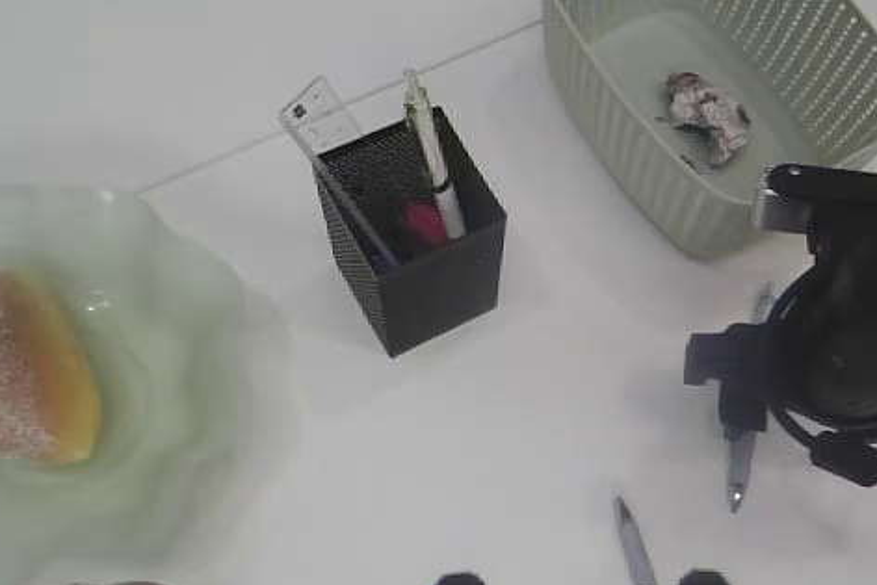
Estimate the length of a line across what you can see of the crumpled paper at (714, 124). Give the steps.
True size ≈ 6.9 cm
Edge pixels: (668, 78), (741, 151)
Size in pixels = √((741 - 668)² + (151 - 78)²) = 103 px
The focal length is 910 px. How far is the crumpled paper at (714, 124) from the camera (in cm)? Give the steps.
Depth = focal length × true size / size in pixels = 910 × 6.9 / 103 = 61.0 cm
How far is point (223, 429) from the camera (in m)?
0.497
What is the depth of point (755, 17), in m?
0.597
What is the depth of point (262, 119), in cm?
57.7
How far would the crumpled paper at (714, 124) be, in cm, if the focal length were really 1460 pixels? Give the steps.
Depth = focal length × true size / size in pixels = 1460 × 6.9 / 103 = 97.8 cm
